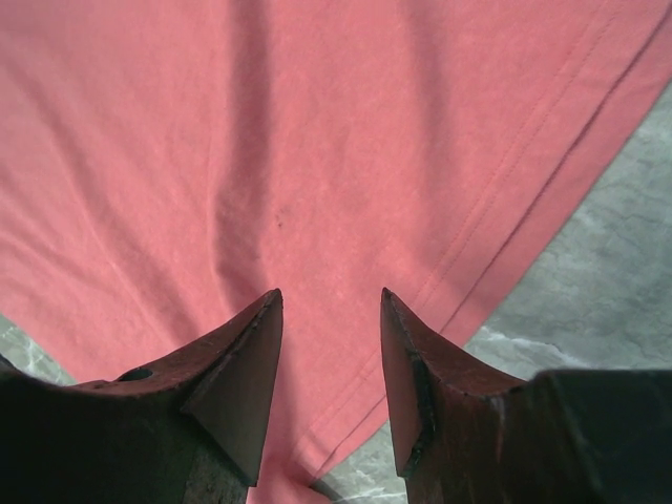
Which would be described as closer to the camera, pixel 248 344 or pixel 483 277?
pixel 248 344

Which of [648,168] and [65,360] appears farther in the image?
[65,360]

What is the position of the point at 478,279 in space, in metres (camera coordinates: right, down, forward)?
(0.064, 0.014, 0.198)

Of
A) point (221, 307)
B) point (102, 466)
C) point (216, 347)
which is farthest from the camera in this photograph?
point (221, 307)

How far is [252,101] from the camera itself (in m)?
0.209

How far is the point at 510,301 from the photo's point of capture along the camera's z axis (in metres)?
0.196

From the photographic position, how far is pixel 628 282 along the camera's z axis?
0.176m

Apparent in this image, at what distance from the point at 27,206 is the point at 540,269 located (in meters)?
0.335

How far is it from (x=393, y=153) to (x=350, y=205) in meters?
0.034

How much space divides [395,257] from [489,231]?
4.7 centimetres

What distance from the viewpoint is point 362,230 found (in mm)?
211

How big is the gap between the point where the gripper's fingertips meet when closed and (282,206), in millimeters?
89

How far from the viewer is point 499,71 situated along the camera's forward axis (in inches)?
6.67

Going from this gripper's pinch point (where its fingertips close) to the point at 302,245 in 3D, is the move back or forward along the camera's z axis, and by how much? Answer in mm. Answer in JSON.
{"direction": "forward", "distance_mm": 76}

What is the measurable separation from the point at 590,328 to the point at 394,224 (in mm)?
102

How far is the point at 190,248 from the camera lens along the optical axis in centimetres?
25.3

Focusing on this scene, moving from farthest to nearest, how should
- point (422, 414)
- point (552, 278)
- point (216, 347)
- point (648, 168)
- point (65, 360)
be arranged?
1. point (65, 360)
2. point (552, 278)
3. point (648, 168)
4. point (216, 347)
5. point (422, 414)

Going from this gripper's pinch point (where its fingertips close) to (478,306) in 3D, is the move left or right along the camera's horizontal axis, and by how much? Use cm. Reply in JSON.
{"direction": "right", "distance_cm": 7.1}

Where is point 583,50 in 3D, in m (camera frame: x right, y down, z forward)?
(0.092, -0.077, 0.158)

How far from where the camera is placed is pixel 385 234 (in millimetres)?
207

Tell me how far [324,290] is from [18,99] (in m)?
0.236

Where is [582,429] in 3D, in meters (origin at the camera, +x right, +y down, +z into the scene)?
(0.018, 0.014, 0.031)

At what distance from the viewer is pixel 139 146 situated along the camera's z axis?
0.243 meters

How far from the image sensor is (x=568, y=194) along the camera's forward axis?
0.174 m

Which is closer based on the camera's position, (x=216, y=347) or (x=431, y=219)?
(x=216, y=347)

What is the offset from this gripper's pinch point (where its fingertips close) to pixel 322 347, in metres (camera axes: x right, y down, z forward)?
(-0.007, 0.038, 0.092)

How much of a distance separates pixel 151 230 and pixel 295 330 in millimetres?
111
